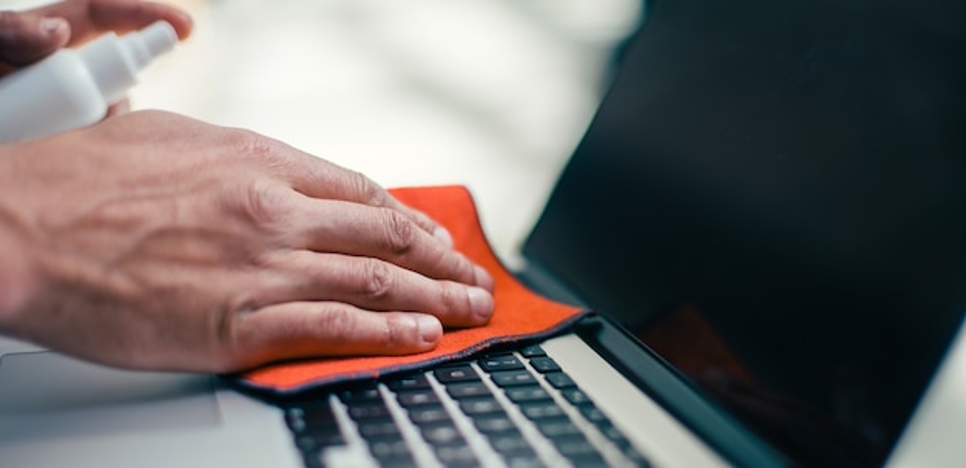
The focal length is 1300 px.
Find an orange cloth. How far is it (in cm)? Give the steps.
Pixel: (452, 343)
Opposite edges: (246, 386), (508, 272)
Span in pixels = √((508 − 246)² + (386 − 272)²) = 286 px
Physical span ≈ 10.5 cm
Depth = focal length × physical span ÷ span in pixels = 1300 × 10.5 ÷ 286 = 47.7 cm
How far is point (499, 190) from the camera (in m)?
0.64
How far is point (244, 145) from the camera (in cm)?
45.4
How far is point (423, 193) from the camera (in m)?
0.53
